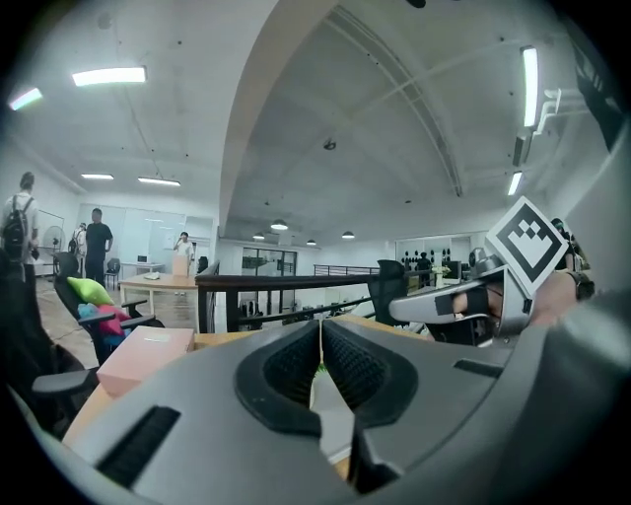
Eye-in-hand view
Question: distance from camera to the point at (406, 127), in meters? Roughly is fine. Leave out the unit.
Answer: 2.02

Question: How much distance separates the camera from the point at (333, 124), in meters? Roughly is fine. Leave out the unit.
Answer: 2.21

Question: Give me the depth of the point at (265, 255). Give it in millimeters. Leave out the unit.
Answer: 6426

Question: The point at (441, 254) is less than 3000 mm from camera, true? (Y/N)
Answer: N.

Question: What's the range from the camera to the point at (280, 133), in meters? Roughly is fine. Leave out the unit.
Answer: 2.40

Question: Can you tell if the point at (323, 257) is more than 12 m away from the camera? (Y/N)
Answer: N.

